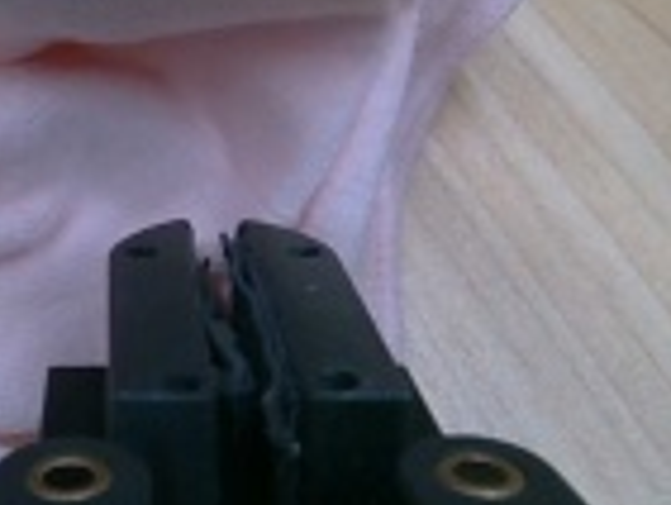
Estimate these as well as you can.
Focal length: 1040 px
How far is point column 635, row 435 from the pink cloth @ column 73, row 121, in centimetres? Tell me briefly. Straight-line distance, point column 635, row 435 to the pink cloth @ column 73, row 121: 7 cm.
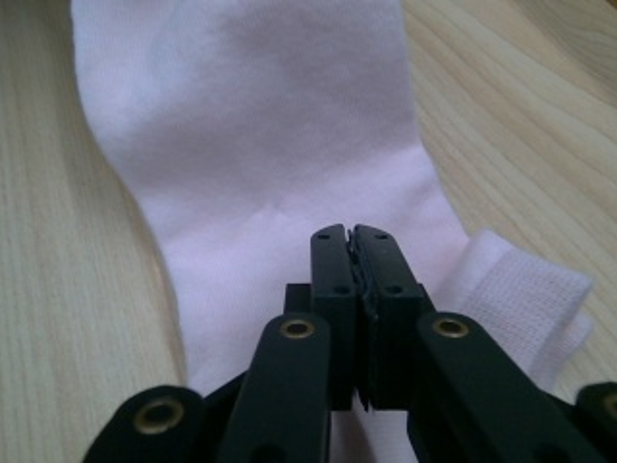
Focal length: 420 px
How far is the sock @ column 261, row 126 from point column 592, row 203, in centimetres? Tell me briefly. Straight-line distance, the sock @ column 261, row 126 to point column 592, row 203: 11 cm.
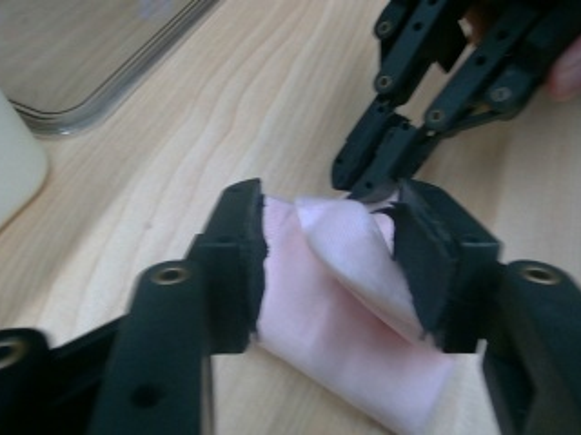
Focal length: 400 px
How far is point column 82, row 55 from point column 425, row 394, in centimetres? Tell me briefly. Straight-line distance, point column 82, row 55 to point column 425, row 394: 28 cm.
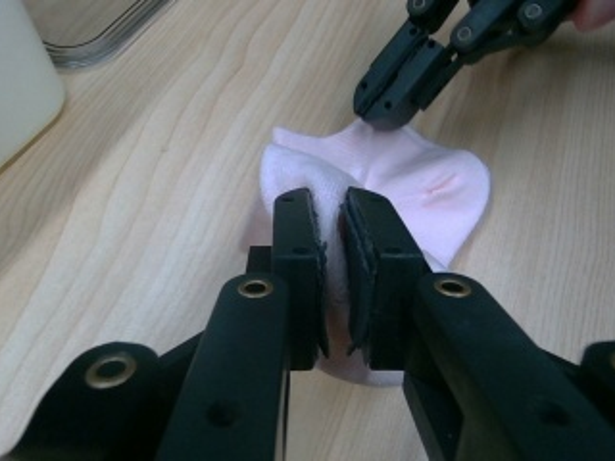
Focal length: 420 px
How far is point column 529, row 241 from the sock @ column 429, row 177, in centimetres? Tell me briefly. Straight-line distance, point column 529, row 241 to the sock @ column 429, row 177: 5 cm.
